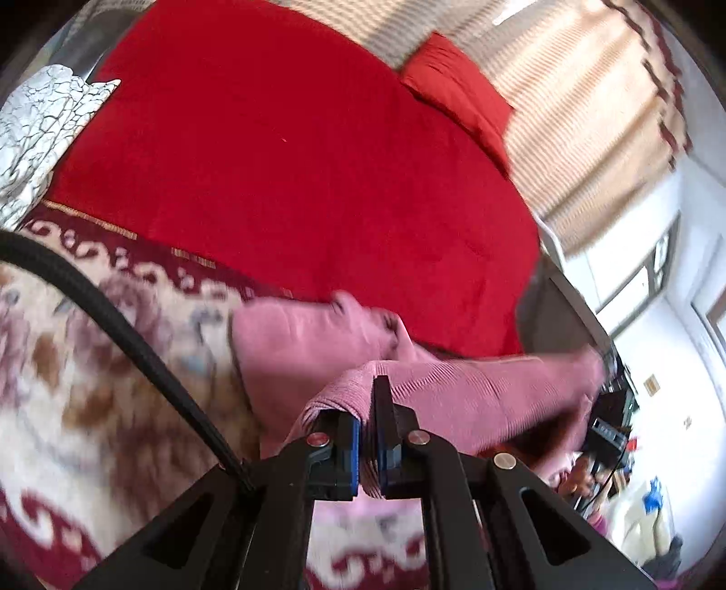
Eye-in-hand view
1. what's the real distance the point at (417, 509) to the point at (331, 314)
About 12.0in, straight-line.
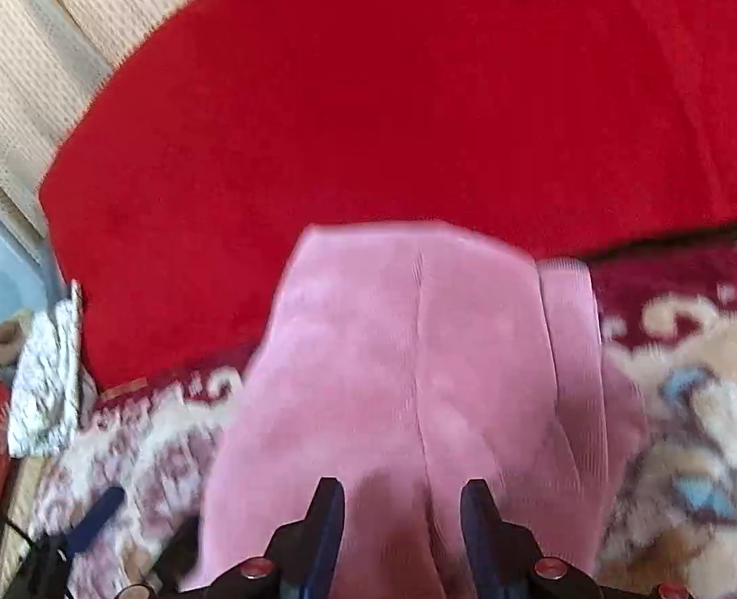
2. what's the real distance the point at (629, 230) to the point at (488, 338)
About 8.1in, straight-line.
